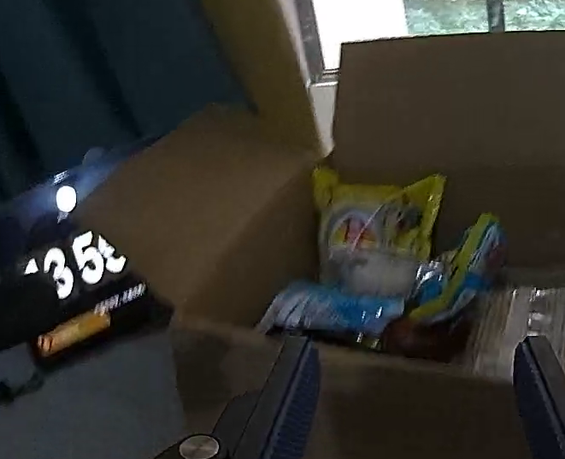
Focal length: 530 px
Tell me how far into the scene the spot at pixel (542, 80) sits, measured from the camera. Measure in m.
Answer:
0.383
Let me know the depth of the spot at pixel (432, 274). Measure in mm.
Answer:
359
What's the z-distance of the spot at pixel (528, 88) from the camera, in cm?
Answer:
38.9
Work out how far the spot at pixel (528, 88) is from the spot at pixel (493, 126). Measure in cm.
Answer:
4.5
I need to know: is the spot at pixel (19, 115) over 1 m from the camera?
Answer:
nope
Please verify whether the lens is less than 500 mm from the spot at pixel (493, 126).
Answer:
yep
